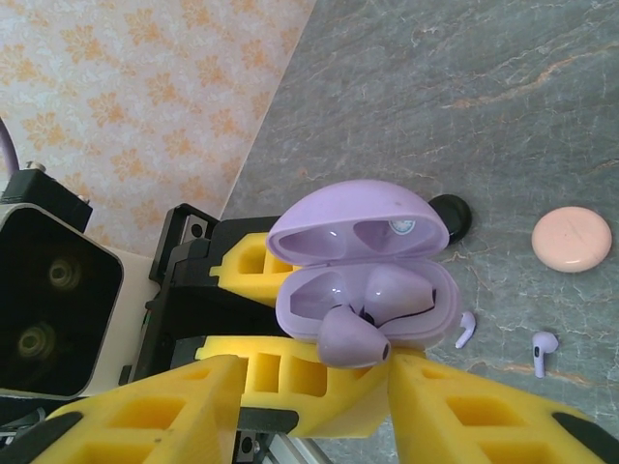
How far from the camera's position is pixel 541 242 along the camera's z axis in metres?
0.285

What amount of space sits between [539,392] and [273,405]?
0.254m

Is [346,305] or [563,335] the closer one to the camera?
[346,305]

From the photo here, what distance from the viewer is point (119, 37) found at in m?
0.587

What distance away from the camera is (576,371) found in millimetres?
262

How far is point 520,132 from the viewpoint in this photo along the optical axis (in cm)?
34.0

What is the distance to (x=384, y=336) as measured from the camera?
91 mm

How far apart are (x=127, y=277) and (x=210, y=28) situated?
640mm

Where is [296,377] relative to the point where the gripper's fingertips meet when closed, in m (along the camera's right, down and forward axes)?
(-0.005, 0.007, 0.013)

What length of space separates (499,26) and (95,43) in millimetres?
561

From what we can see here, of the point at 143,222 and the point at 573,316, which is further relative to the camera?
the point at 143,222

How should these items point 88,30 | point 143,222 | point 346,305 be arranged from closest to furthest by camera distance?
point 346,305, point 88,30, point 143,222

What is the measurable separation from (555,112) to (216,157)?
0.577m

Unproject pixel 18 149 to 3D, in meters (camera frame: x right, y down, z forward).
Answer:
(-0.435, -0.117, 0.553)

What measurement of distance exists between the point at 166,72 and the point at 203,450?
0.693 metres

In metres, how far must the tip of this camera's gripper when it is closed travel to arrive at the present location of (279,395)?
0.019

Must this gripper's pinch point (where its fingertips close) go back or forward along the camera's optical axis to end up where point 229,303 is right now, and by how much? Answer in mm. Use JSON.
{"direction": "forward", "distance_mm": 59}

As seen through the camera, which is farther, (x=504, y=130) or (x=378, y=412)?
(x=504, y=130)

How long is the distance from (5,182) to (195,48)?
365mm

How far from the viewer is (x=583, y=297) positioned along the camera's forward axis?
27.2 cm

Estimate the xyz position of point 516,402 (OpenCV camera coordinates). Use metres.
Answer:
(0.036, 0.031, 0.067)

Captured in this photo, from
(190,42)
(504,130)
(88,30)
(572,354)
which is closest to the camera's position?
(572,354)

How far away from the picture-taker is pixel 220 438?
0.247 feet

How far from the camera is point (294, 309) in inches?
4.09

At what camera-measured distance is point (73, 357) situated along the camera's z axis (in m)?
0.126

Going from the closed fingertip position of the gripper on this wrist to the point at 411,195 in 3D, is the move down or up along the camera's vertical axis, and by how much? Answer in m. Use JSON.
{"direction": "up", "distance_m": 0.043}

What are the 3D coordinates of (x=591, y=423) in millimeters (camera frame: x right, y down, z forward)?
(45, 32, 61)
